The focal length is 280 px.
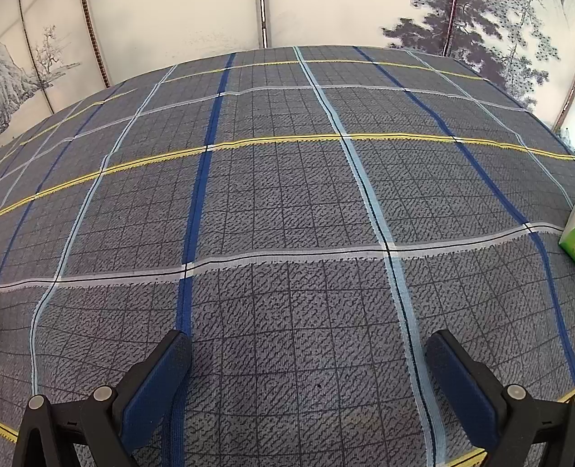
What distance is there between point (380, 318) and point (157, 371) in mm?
92

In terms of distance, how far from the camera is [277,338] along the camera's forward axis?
11.1 cm

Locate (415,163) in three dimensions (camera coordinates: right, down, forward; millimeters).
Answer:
(90, -51, 181)

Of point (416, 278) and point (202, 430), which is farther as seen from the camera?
point (416, 278)

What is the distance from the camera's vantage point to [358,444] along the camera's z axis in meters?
0.081

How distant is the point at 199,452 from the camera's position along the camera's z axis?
0.266 feet

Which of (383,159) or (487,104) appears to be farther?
(487,104)

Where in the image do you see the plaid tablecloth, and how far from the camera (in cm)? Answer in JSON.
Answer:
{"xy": [311, 199], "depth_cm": 16.2}

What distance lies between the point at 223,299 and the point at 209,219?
5.3cm

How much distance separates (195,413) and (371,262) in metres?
0.107

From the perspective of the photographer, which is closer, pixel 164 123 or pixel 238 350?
pixel 238 350

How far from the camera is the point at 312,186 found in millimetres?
169

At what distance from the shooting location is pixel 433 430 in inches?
3.09

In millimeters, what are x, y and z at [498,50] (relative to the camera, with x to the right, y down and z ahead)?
(555, -523, 471)

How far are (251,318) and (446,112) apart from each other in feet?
0.896

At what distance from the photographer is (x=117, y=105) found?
314mm

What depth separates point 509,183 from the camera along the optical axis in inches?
6.54

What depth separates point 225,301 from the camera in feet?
0.407
